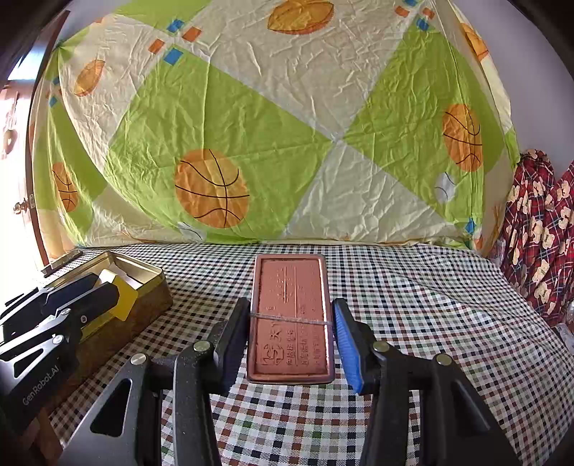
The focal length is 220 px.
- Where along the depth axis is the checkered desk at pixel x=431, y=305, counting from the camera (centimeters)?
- 25.5 cm.
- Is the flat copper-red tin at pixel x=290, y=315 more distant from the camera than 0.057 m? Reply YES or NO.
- YES.
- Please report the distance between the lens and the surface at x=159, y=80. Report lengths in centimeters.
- 29.8 cm.
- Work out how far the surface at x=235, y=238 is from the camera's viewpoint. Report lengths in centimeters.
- 44.9 cm.
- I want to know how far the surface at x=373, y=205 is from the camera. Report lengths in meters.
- 0.401 m.
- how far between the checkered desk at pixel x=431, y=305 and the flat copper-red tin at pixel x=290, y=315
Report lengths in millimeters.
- 251 mm.
